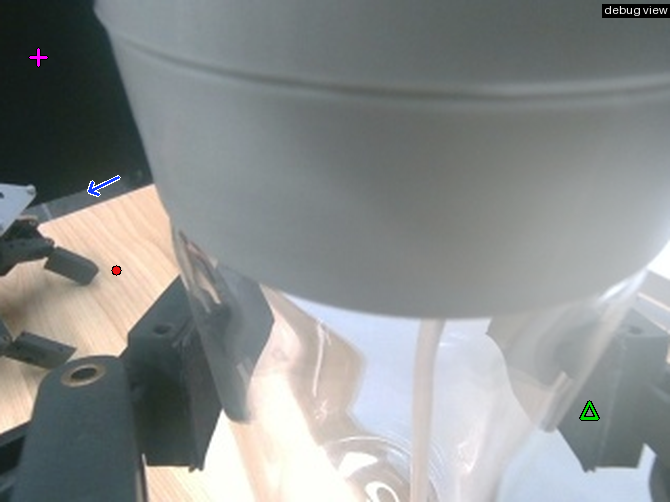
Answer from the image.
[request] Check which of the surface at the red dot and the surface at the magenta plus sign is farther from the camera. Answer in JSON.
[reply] {"value": "surface at the magenta plus sign"}
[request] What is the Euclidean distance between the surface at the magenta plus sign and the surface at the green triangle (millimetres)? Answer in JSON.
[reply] {"value_mm": 1331}
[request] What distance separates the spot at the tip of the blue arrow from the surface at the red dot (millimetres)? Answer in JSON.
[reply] {"value_mm": 1037}
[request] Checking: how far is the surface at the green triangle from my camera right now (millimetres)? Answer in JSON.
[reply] {"value_mm": 80}
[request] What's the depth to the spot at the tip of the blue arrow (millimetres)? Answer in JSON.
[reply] {"value_mm": 1325}
